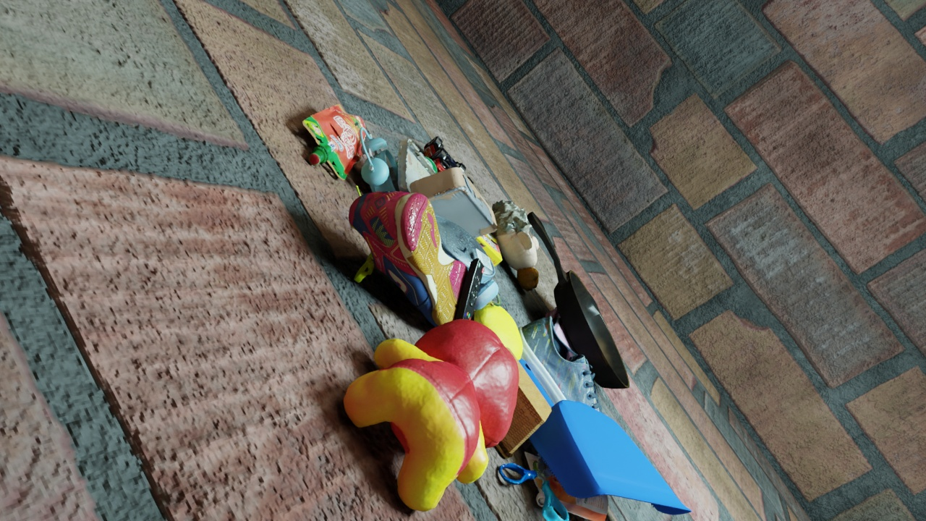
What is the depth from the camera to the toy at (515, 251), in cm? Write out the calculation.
Edge pixels: (500, 200), (534, 289)
True size across the line of sight ≈ 17.3 cm
Size in pixels = √((534 − 500)² + (289 − 200)²) = 95 px
Focal length ≈ 660 px
Depth = focal length × true size ÷ size in pixels = 660 × 17.3 ÷ 95 = 120.2 cm
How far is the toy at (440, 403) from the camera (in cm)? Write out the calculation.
Edge pixels: (358, 426), (500, 337)
True size across the line of sight ≈ 15.4 cm
Size in pixels = √((500 − 358)² + (426 − 337)²) = 168 px
Depth = focal length × true size ÷ size in pixels = 660 × 15.4 ÷ 168 = 60.5 cm
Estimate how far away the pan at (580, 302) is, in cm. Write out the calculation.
Edge pixels: (529, 213), (617, 388)
True size across the line of sight ≈ 34.4 cm
Size in pixels = √((617 − 529)² + (388 − 213)²) = 196 px
Depth = focal length × true size ÷ size in pixels = 660 × 34.4 ÷ 196 = 115.8 cm
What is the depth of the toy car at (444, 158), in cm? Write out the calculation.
Edge pixels: (434, 137), (465, 172)
True size across the line of sight ≈ 8.1 cm
Size in pixels = √((465 − 434)² + (172 − 137)²) = 47 px
Depth = focal length × true size ÷ size in pixels = 660 × 8.1 ÷ 47 = 113.7 cm
